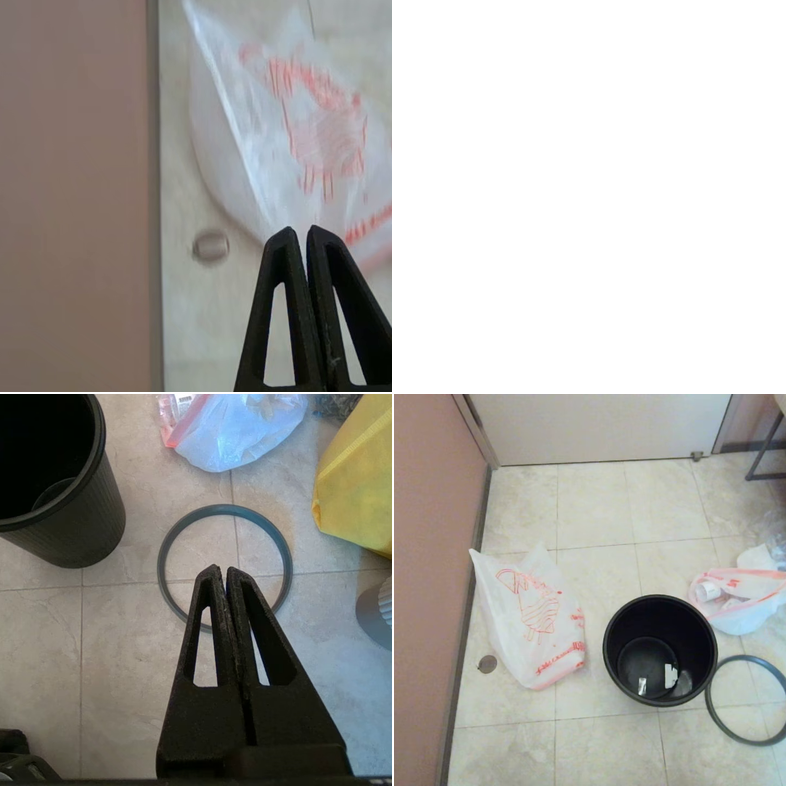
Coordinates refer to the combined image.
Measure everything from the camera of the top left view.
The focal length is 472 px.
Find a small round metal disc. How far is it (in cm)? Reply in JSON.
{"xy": [211, 247], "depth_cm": 76.3}
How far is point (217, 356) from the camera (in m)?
0.69
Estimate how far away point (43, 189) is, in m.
0.51
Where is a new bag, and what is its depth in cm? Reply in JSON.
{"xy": [300, 133], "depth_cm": 71.7}
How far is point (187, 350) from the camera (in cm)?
69.7
